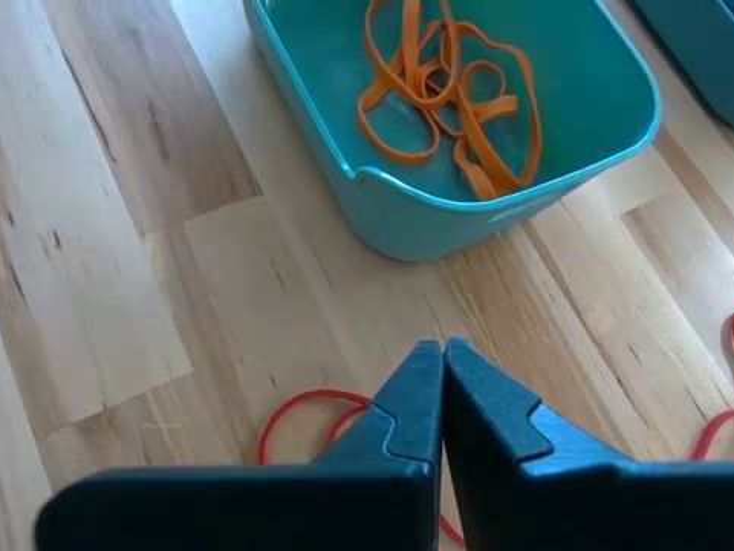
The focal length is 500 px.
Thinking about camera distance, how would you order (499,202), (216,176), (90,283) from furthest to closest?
(216,176) → (90,283) → (499,202)

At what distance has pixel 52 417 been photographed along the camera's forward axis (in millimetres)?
144

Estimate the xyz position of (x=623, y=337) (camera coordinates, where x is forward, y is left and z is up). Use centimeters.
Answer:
(18.6, -9.9, -2.4)

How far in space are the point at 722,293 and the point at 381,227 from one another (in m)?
0.16

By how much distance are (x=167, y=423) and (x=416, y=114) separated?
145 mm

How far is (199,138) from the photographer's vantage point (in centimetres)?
18.5

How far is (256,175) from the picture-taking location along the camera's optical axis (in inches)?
7.22

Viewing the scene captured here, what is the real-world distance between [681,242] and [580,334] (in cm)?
7.2

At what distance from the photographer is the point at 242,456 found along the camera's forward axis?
149mm

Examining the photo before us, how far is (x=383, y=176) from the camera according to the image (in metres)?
0.12

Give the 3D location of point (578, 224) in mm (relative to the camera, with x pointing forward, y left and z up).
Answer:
(202, -88, 21)

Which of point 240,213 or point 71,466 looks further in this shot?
point 240,213

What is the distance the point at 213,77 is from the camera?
0.642 ft

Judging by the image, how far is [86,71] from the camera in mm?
187

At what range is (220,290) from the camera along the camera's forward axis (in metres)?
0.17

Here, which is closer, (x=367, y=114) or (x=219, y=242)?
(x=219, y=242)

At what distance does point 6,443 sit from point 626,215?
232 millimetres

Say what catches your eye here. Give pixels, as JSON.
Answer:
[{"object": "red band", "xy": [305, 420]}]
